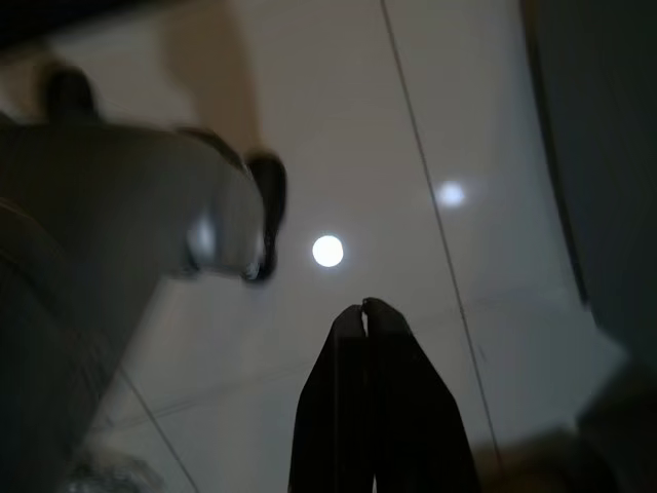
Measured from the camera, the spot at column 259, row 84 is 58.0 cm away.
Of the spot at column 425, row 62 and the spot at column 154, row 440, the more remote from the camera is the spot at column 154, row 440.
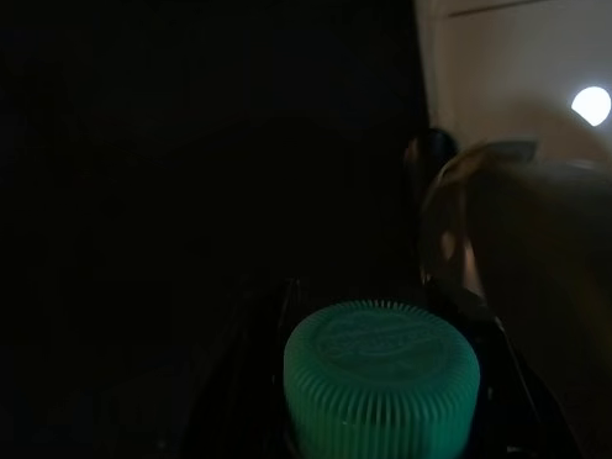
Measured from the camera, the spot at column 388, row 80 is 58.3 cm away.
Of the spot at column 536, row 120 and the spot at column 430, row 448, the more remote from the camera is the spot at column 536, row 120.
